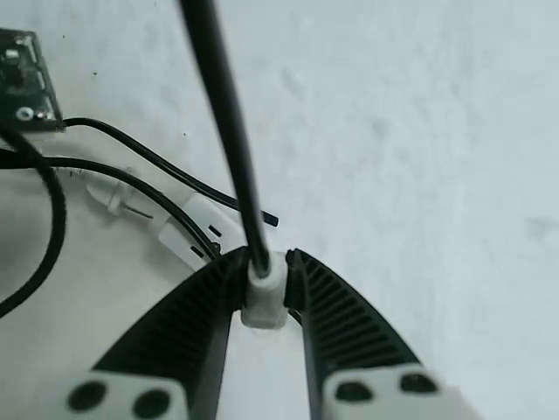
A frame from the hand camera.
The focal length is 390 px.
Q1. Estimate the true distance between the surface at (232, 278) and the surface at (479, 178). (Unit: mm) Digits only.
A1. 144

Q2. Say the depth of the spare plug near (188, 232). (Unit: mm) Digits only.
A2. 175

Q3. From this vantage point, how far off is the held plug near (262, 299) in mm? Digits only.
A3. 123

